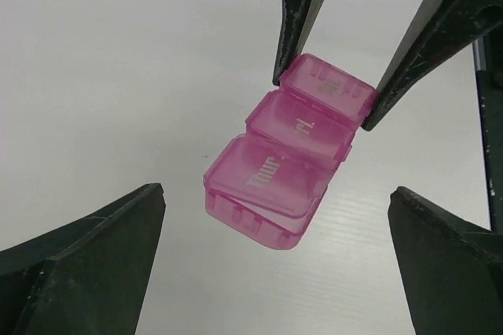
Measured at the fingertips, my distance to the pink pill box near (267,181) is 1.6 cm.
